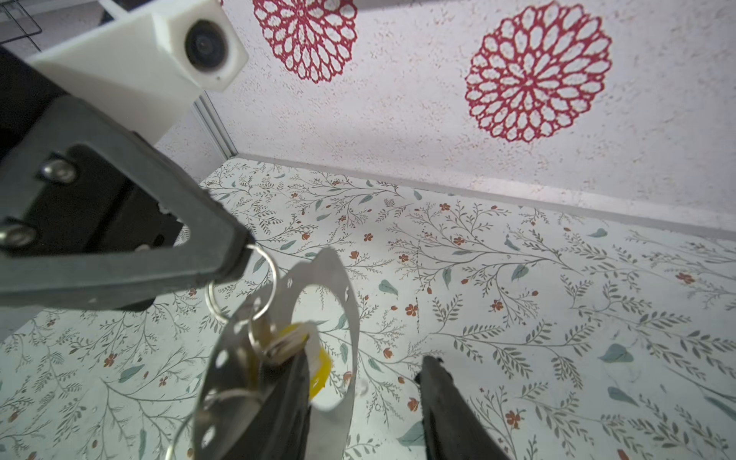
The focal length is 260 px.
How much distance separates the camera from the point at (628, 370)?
26.2 centimetres

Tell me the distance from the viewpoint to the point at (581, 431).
23.8 centimetres

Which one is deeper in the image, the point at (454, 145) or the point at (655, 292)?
the point at (454, 145)

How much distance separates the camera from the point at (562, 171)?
41.9 centimetres

